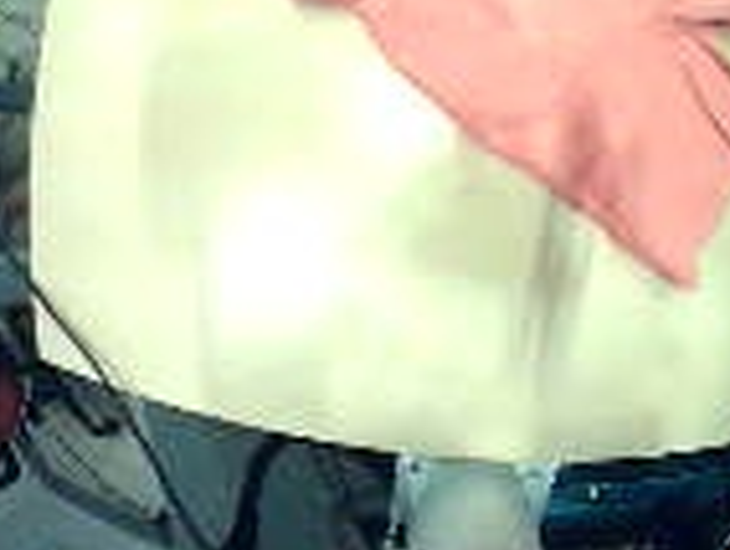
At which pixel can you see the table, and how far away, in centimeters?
column 316, row 259, 25.5 centimetres

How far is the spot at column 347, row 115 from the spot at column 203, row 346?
~20.3 centimetres

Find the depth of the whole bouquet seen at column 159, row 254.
Not found

